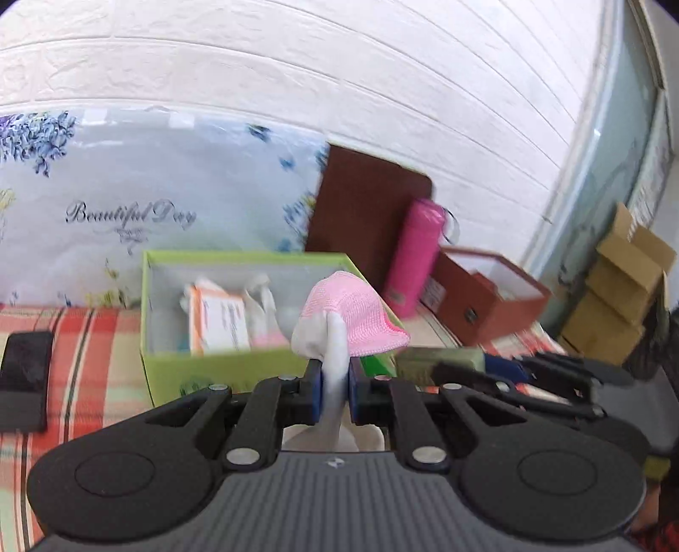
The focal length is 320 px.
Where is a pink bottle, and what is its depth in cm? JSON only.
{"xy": [413, 259], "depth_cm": 48.3}
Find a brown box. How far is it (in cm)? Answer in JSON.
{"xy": [479, 294], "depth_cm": 47.9}
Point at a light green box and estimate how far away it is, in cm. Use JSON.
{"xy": [175, 374], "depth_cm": 23.6}
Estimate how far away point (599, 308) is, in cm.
103.2
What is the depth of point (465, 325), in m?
0.504
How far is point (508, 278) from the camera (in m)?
0.684
